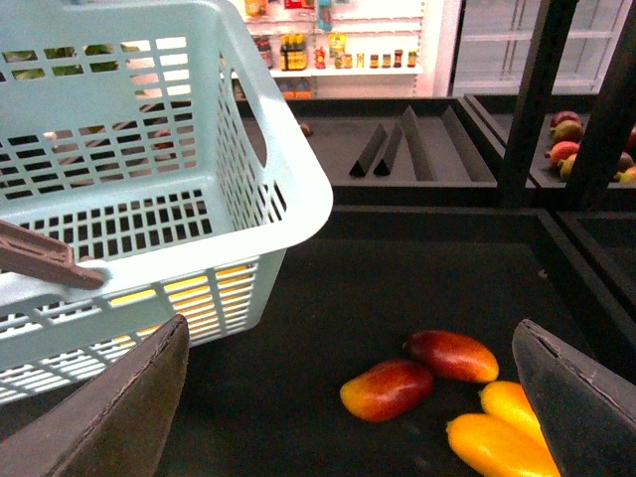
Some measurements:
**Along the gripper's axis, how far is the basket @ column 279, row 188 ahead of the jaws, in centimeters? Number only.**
16.3

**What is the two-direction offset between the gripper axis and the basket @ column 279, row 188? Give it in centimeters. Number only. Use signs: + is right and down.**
(-3.3, 2.7)

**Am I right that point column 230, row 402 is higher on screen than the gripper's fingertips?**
no

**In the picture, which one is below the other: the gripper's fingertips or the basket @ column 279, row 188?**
the gripper's fingertips

